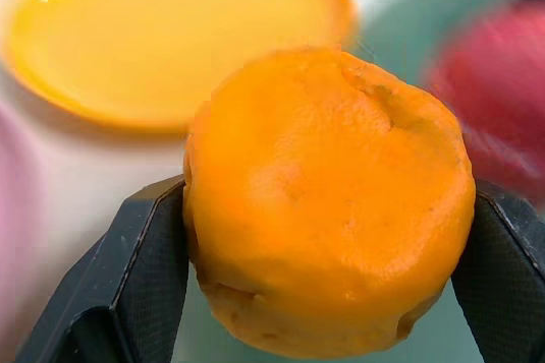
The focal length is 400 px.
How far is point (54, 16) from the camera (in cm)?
23.9
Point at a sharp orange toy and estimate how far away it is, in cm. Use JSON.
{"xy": [327, 200], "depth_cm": 7.3}
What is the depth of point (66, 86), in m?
0.203
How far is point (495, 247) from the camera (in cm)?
7.3
